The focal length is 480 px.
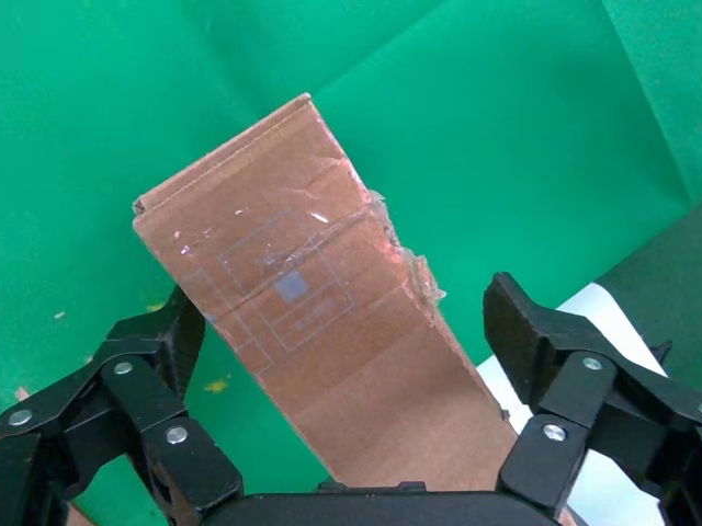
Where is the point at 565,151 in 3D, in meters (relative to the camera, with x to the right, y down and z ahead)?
(0.175, -0.091, 0.406)

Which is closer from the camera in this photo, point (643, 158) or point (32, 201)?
point (32, 201)

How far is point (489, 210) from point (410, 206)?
70 mm

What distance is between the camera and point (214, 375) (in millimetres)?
370

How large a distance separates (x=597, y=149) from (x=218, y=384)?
14.43 inches

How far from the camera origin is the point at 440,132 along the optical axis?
0.374m

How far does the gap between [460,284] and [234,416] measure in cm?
21.8

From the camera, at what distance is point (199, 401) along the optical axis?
14.67 inches

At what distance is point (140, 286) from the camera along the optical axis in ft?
1.115

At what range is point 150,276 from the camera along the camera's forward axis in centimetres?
34.0

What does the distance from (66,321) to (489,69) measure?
0.368m

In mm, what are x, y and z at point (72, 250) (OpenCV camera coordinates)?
(-196, -9, 321)

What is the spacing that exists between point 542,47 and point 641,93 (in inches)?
3.92

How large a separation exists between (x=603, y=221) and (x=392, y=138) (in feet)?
0.689

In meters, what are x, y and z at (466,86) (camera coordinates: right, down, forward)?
(0.087, -0.135, 0.371)

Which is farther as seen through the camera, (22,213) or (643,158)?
(643,158)

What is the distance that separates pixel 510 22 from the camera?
36.9 centimetres

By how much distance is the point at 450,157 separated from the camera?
0.381m

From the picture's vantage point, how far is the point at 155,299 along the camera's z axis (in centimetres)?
34.5

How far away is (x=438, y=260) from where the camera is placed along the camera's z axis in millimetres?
399
